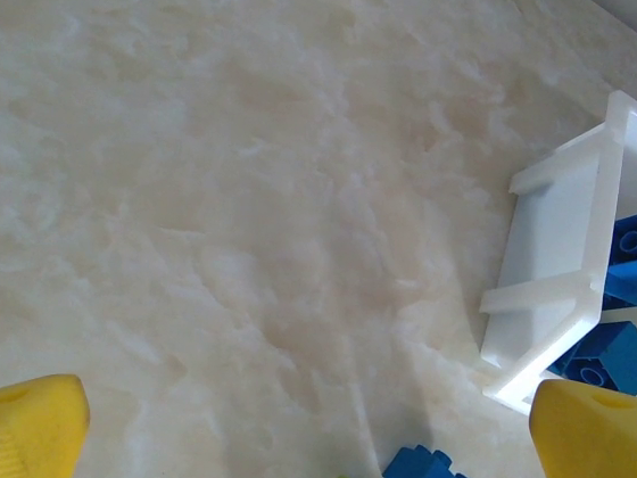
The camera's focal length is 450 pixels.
Between saying the small blue lego @ (418, 472) is on the photo's right and saying it is on the photo's left, which is accurate, the first or the second?
the first
Which way should a virtual pan shift the view, right or left, so that the white bin @ (614, 173) drifts toward the edge?
left
With pixel columns counted from the left edge, is the white bin @ (614, 173)'s column minus the centre column positive or negative?
positive
